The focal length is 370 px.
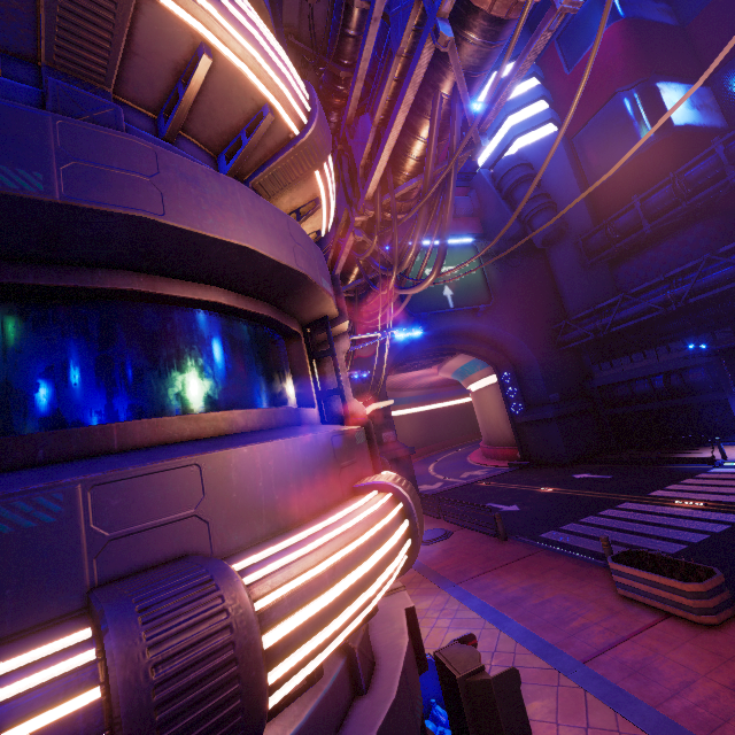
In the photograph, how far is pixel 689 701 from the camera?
19.4 ft

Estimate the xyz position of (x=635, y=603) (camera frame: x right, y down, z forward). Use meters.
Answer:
(6.39, 5.62, 8.76)

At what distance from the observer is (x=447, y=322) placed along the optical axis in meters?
28.2

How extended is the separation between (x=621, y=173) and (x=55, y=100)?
36.8 metres

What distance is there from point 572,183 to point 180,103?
1460 inches

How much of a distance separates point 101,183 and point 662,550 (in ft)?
51.6

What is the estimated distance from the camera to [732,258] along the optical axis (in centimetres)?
1986

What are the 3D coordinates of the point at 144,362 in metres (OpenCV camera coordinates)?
(-1.81, -0.04, 2.98)

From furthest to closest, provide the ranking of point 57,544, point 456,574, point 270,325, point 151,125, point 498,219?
point 498,219 → point 456,574 → point 270,325 → point 151,125 → point 57,544

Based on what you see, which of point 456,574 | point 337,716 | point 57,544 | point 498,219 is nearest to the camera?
point 57,544

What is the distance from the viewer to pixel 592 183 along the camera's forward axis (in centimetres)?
3139

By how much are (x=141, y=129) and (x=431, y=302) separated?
25.4 metres

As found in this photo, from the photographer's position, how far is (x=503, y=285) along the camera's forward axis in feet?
100

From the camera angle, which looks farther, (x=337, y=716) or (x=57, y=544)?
(x=337, y=716)

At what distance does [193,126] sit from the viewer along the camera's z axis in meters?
3.57

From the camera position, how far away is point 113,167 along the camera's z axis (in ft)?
8.28

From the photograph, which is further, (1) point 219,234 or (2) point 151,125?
(2) point 151,125

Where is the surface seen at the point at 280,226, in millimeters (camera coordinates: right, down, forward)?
(-885, -1436, 3752)

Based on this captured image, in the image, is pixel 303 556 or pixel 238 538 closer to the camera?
pixel 303 556

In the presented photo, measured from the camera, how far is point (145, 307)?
10.2 feet

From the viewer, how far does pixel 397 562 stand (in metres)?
2.88

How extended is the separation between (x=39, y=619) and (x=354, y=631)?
207 centimetres

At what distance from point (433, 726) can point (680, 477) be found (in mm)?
19130
